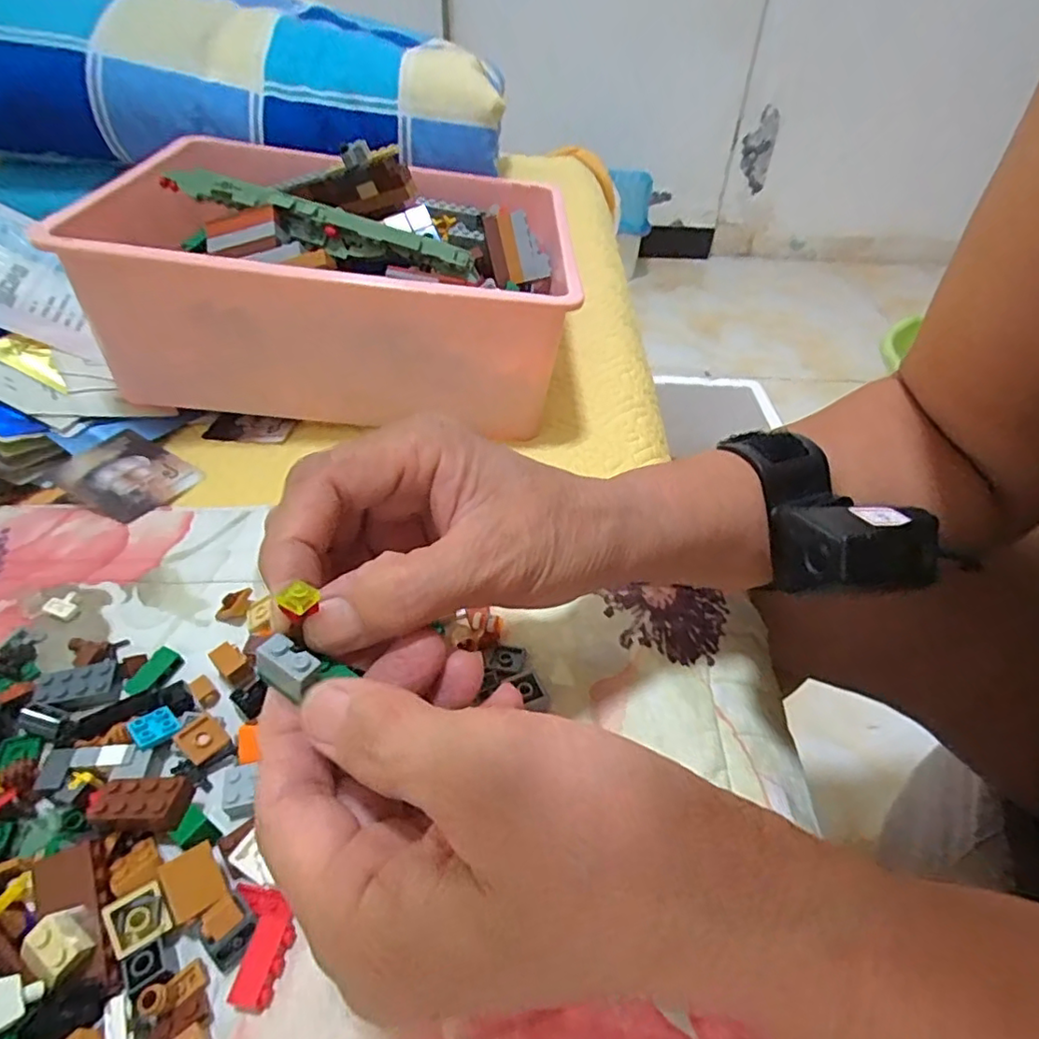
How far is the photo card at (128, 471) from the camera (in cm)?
37.4
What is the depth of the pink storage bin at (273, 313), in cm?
45.6
